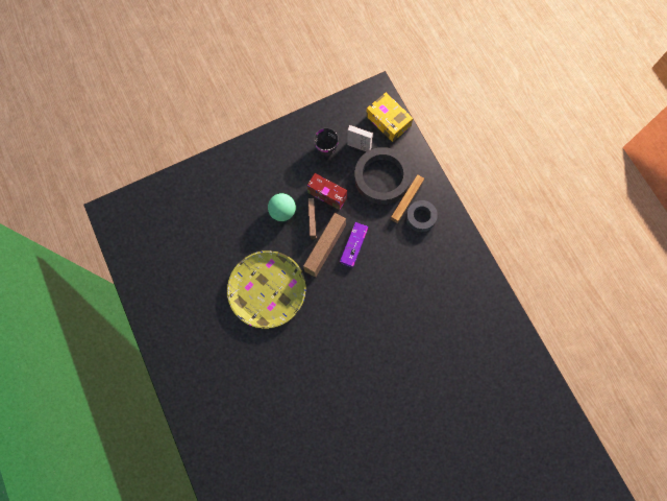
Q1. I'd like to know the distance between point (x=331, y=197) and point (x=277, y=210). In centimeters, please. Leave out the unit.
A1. 10.0

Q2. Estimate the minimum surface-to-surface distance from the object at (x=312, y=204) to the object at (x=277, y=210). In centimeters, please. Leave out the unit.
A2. 2.4

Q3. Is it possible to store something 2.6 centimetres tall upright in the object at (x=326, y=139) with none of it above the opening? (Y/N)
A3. Y

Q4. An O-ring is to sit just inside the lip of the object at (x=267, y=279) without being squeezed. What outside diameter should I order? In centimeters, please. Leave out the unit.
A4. 13.4

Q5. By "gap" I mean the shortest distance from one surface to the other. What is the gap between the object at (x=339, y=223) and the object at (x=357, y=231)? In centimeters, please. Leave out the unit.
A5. 1.5

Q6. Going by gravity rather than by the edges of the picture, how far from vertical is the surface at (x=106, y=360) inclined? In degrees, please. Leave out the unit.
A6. 0

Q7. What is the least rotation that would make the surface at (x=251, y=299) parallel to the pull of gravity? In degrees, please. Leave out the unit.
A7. 90

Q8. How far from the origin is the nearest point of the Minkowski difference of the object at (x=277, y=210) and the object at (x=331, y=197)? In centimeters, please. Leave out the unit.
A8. 3.4

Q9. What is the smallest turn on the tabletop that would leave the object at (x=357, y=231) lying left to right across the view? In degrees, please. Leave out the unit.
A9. 69

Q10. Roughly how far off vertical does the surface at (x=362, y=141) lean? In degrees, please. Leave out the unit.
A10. 1

